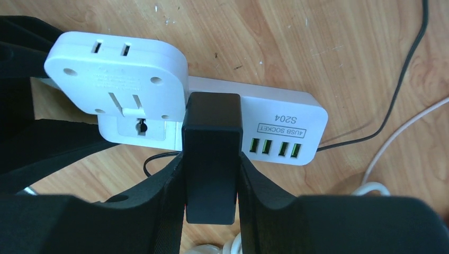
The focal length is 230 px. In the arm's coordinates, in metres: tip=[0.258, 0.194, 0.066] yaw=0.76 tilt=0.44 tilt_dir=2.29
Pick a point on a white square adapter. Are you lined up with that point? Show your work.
White square adapter: at (120, 75)
Where the gripper would land: (213, 155)
Gap right in the picture ≈ -0.042 m
Gap up in the picture ≈ 0.058 m
Picture right, in the arm's axes = (cos(yaw), sin(yaw)) = (cos(0.76), sin(0.76)) = (0.725, 0.689)
Picture up, in the arm's axes = (-sin(yaw), cos(yaw)) = (-0.689, 0.725)
Move = gap right · picture right + gap up · picture up = -0.042 · (0.725, 0.689) + 0.058 · (-0.689, 0.725) = (-0.070, 0.013) m
Goal = tip + move = (0.258, 0.194) + (-0.070, 0.013) = (0.188, 0.207) m
Distance to move = √((-0.070)² + 0.013²) = 0.071 m
Lined up (within 0.02 m)? 0.071 ≥ 0.02, so no
